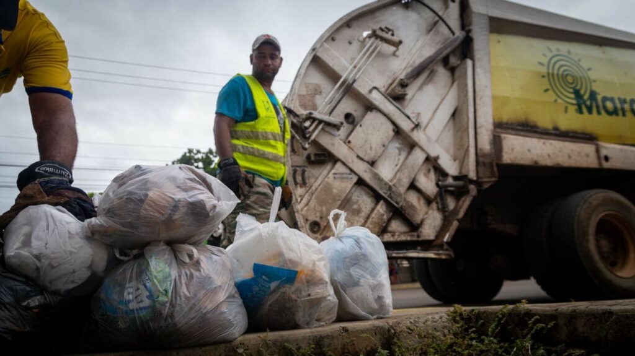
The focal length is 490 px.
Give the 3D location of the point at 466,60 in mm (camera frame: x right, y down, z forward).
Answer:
(1258, -994, 4164)

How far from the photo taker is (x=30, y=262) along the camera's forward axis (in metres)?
1.28

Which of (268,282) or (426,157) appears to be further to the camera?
(426,157)

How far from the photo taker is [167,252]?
1.44 meters

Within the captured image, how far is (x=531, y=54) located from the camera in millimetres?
4570

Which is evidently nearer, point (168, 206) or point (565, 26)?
point (168, 206)

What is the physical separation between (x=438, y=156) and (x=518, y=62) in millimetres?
1316

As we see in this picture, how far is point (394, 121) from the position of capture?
380 centimetres

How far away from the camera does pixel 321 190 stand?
3449mm

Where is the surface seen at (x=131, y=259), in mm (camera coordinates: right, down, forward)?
(-543, 237, 1438)

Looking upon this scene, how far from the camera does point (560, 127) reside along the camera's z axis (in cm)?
452

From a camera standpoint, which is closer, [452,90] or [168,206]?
[168,206]

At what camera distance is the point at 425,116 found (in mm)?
4016

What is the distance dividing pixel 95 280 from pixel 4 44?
942 mm

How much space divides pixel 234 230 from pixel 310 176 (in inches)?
34.1

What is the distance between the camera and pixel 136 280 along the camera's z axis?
1.36 m

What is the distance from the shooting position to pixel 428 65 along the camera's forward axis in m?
4.07

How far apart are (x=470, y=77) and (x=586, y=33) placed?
1.73 m

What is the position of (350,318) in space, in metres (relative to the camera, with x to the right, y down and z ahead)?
(0.13, 0.58, 2.04)

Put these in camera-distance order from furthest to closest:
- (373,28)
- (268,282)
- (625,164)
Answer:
(625,164)
(373,28)
(268,282)

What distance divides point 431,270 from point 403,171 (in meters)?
2.27

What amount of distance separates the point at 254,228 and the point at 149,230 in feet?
1.75

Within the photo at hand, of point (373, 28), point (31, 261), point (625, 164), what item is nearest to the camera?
point (31, 261)
